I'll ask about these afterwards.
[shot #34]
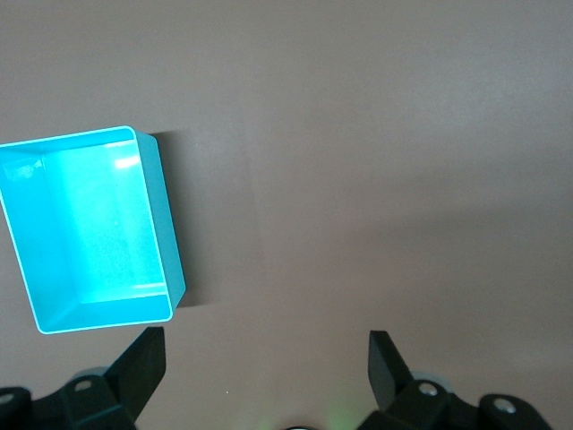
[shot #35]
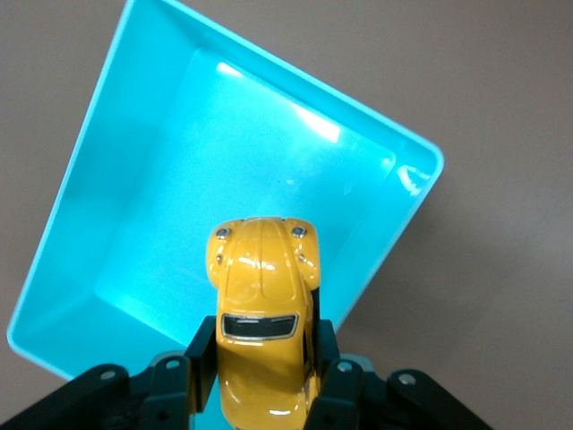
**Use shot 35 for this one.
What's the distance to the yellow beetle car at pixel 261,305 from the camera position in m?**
That's 0.134 metres.

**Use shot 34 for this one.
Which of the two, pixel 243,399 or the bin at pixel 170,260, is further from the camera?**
Pixel 243,399 is the more distant one.

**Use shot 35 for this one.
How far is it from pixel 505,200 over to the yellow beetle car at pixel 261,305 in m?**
roughly 0.298 metres

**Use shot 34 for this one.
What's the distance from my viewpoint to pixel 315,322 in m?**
The camera is 0.681 metres from pixel 315,322.

